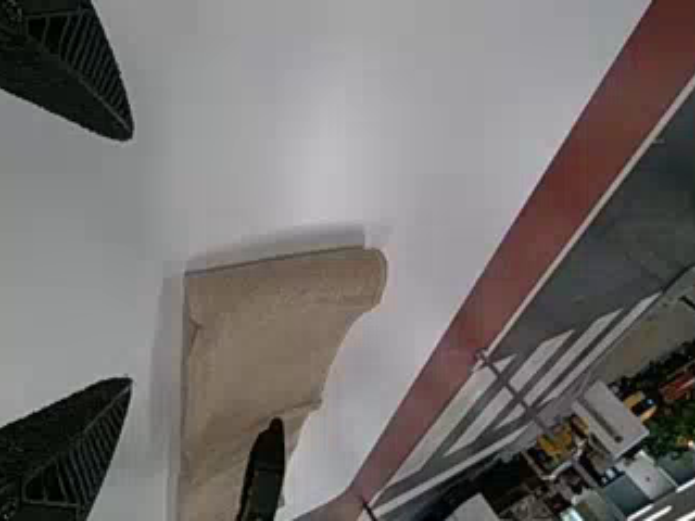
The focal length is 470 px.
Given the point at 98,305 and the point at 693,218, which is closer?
the point at 98,305

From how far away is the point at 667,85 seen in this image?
7.739 ft

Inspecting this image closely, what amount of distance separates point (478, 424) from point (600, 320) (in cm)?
174.5

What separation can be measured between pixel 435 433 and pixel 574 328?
1.700 m

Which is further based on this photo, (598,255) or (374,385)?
(598,255)

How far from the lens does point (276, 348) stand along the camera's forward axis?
411 millimetres

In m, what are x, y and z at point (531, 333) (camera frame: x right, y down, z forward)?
(1.540, 0.613, 4.057)

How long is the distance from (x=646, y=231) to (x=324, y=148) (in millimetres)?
4213

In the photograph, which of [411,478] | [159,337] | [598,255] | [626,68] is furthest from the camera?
[411,478]

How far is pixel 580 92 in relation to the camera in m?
0.435

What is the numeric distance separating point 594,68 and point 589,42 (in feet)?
0.116

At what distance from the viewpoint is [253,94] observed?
0.262 m

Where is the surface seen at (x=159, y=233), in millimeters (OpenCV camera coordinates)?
(-120, -17, 292)

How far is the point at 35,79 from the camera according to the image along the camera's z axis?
5.49 inches

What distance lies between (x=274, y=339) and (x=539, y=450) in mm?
9469

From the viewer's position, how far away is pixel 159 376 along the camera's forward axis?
0.394 meters

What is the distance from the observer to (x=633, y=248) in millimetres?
3924

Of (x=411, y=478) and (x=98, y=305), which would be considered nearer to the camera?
(x=98, y=305)

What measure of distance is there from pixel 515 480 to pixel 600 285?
5797 mm

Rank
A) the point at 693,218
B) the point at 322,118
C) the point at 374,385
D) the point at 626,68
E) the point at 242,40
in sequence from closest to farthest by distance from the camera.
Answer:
the point at 242,40 → the point at 322,118 → the point at 374,385 → the point at 626,68 → the point at 693,218

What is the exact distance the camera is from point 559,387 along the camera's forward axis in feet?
20.827

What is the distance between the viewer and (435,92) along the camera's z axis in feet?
1.111

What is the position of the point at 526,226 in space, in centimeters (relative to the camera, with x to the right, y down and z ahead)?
(95.8, -18.2, 258.3)
